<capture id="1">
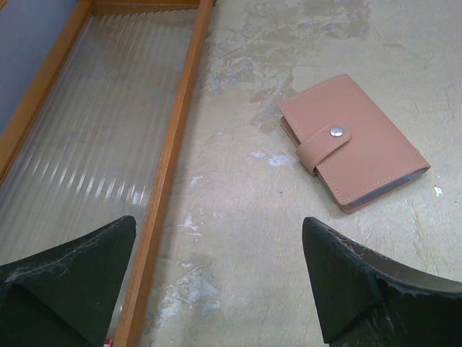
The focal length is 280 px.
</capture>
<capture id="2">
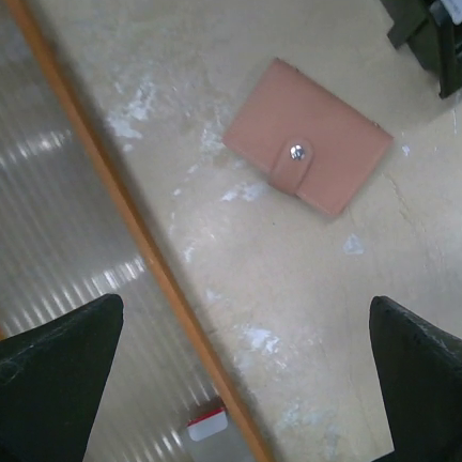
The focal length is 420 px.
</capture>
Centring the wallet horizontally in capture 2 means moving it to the left.
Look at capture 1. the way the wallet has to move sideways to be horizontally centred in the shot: left.
